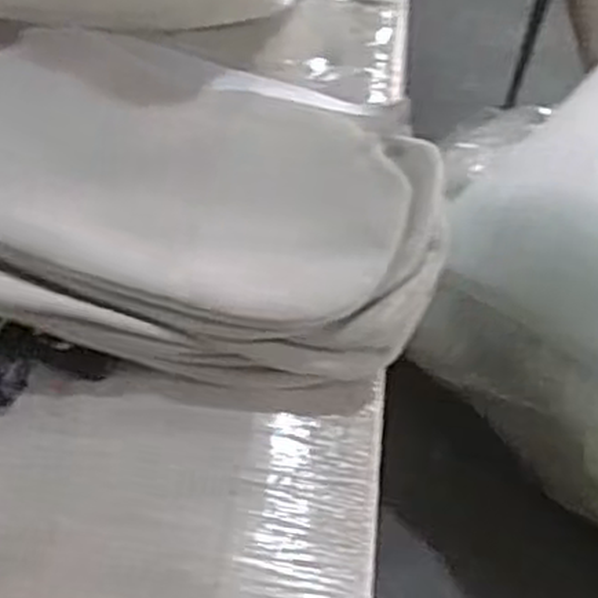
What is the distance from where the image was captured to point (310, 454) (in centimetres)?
71.6

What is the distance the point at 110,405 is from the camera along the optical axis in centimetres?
72.2

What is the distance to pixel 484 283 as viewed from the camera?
1371 mm

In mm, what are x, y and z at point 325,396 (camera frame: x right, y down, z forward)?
(21, 77, 733)

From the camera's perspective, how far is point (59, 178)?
79.3cm

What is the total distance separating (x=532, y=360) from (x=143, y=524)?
80.1 cm

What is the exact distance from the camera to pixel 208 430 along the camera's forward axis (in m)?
0.710

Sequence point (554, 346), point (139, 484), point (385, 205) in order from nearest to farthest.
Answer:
point (139, 484)
point (385, 205)
point (554, 346)

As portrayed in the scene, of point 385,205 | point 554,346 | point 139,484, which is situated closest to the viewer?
point 139,484

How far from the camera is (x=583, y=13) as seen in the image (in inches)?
64.45

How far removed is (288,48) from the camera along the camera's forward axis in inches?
39.85

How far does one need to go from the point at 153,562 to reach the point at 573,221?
0.823m

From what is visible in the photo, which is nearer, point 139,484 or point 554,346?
point 139,484

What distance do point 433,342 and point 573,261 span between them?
11.08 inches

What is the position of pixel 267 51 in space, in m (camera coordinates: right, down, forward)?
(-0.034, -0.272, 1.013)

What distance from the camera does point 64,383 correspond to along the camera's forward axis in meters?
0.731

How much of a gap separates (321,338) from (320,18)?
1.514 ft

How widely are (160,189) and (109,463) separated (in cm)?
24.4

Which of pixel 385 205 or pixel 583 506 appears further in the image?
pixel 583 506

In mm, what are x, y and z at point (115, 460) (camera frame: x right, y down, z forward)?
(-141, 124, 701)

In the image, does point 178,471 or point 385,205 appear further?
point 385,205

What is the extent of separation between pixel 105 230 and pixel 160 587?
303mm

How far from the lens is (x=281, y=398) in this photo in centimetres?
72.3
